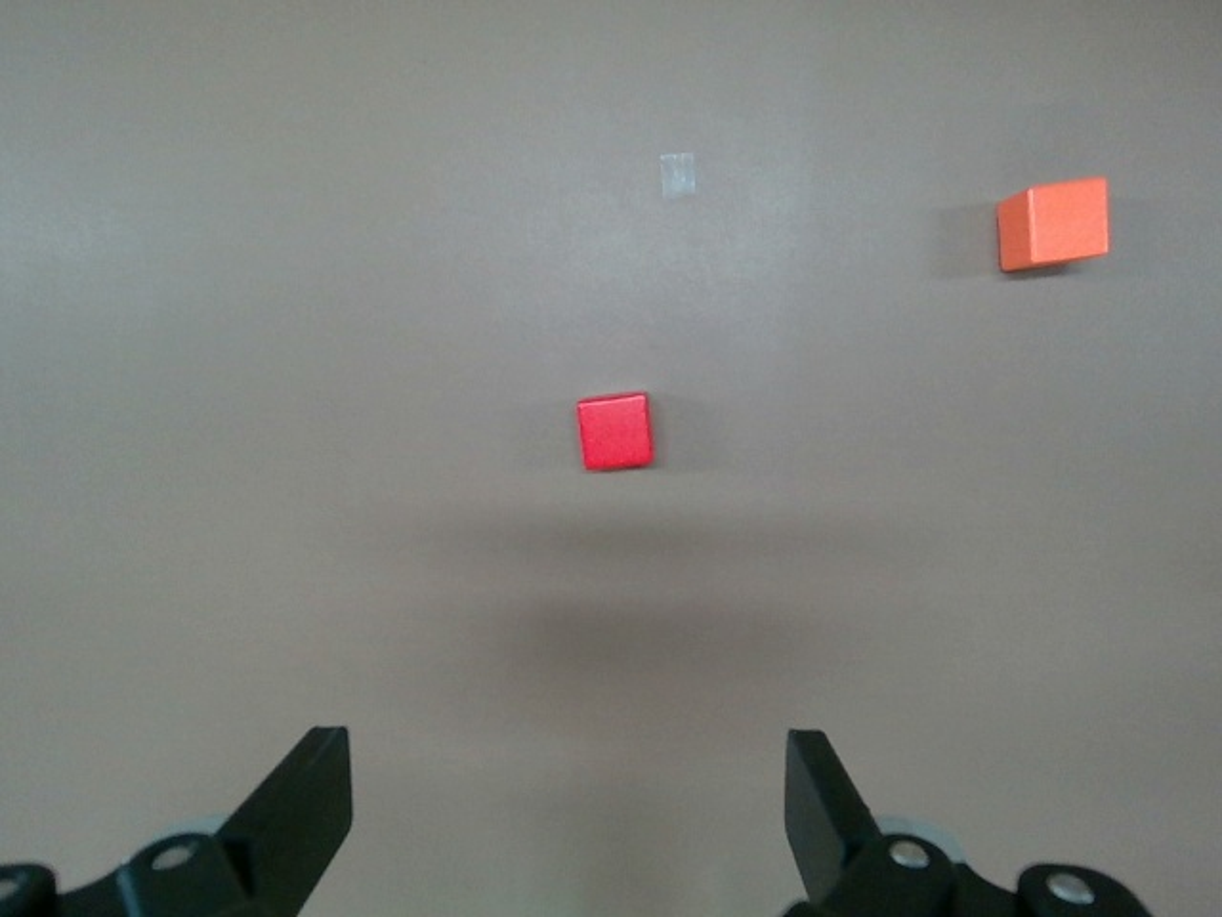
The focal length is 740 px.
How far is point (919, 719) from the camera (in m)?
0.585
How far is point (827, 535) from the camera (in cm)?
56.8
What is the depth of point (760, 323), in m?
0.548
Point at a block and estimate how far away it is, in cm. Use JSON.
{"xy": [1054, 224], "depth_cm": 47.8}
